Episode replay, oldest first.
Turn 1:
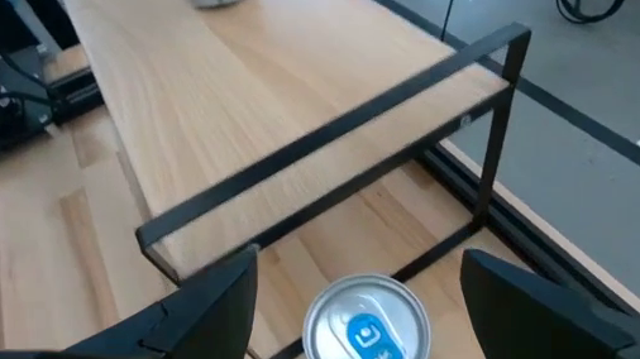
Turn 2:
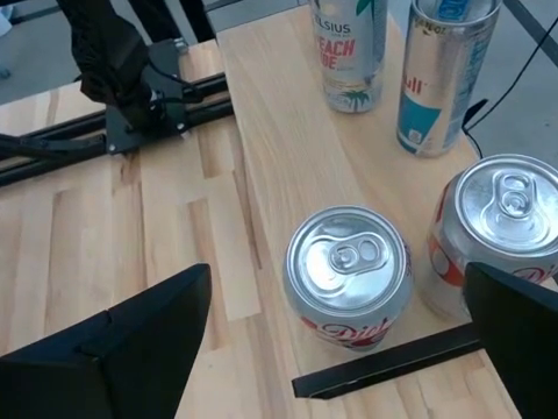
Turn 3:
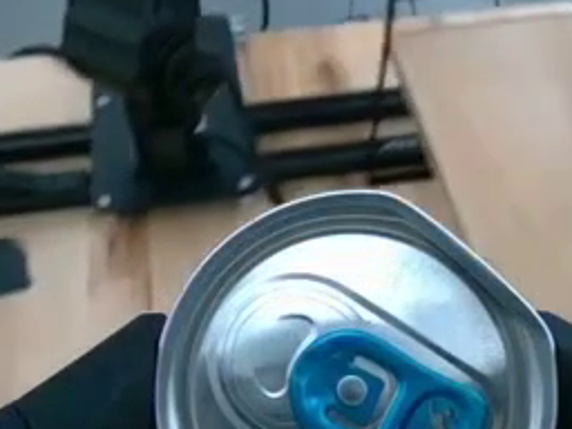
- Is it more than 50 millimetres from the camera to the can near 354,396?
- Yes
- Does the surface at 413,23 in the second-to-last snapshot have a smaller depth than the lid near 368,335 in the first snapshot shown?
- No
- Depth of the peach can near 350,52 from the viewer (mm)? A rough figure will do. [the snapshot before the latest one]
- 292 millimetres
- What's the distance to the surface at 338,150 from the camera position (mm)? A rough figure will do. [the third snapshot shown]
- 581 millimetres
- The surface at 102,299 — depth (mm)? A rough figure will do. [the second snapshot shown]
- 490 millimetres
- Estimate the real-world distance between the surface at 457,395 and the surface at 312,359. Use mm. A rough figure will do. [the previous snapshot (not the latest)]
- 197 millimetres
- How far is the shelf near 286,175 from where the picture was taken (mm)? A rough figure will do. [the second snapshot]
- 345 millimetres
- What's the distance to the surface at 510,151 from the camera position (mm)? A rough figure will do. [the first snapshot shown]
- 1428 millimetres
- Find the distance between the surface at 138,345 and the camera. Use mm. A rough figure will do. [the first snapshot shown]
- 59 millimetres
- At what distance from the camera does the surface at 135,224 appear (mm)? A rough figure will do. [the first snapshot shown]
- 398 millimetres
